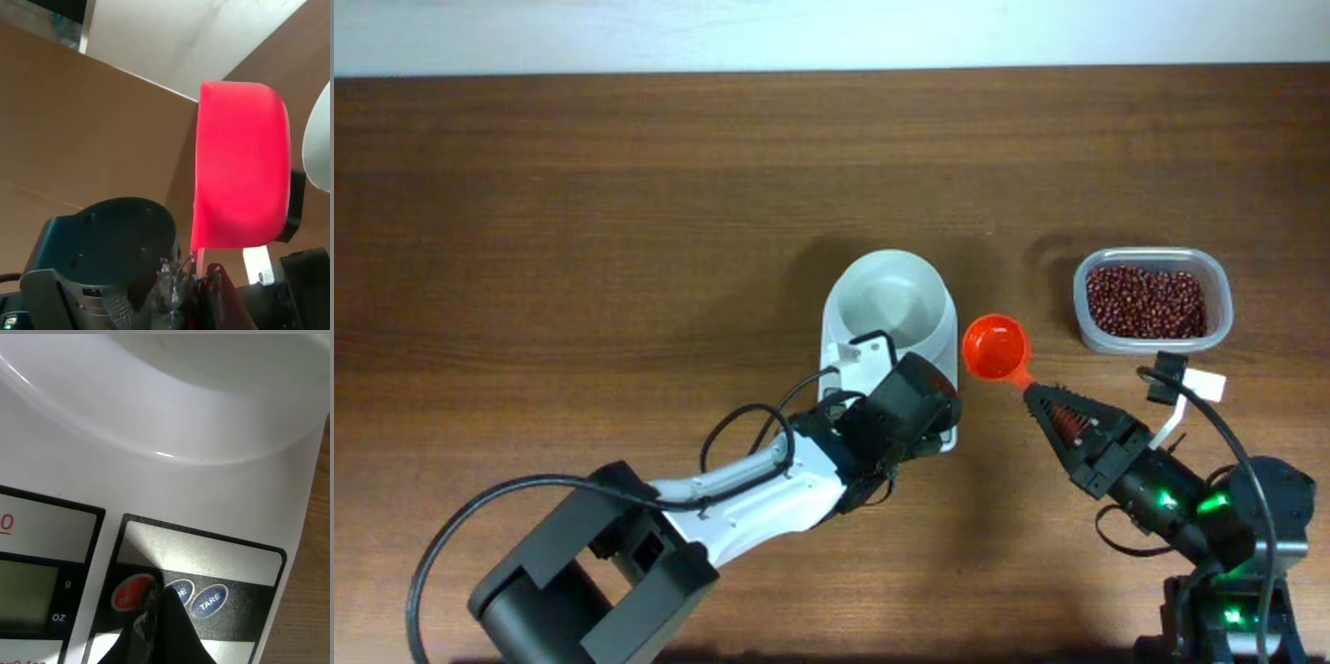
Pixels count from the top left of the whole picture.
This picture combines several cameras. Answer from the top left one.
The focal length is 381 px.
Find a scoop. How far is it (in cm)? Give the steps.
Position in the image: (239, 169)
Edges: (238, 247), (247, 83)
Size in the image = √((247 - 238)² + (247 - 83)²) = 164 px
Real size ≈ 4.9 cm
Distance from the camera = focal length · real size / size in the image = 381 · 4.9 / 164 = 11.4 cm
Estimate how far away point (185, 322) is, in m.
0.067
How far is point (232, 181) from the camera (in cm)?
10.5
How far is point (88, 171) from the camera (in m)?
0.996
